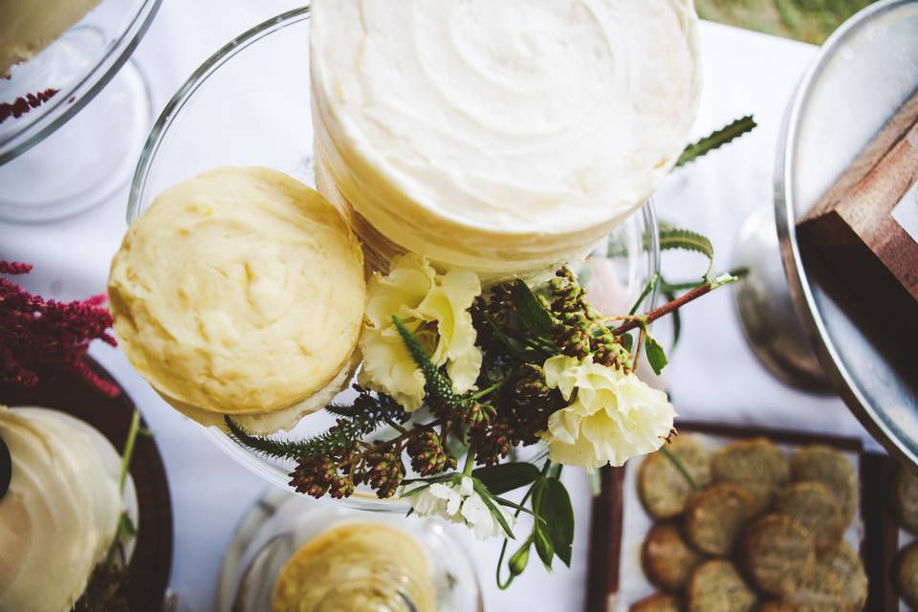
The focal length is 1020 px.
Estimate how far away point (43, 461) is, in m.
0.600
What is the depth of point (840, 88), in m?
0.668
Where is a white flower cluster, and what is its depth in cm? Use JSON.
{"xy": [459, 506], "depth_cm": 45.5}
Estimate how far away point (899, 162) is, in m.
0.624
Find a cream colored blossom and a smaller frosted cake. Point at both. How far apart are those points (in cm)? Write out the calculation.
Cream colored blossom: pixel (426, 322), depth ≈ 46.4 cm
Smaller frosted cake: pixel (240, 297), depth ≈ 44.3 cm
Offset in the image plane ≈ 8.1 cm
Depth offset = 46.4 − 44.3 = 2.1 cm
Distance = √(offset in the image plane² + depth offset²) = √(8.1² + 2.1²) = 8.4 cm
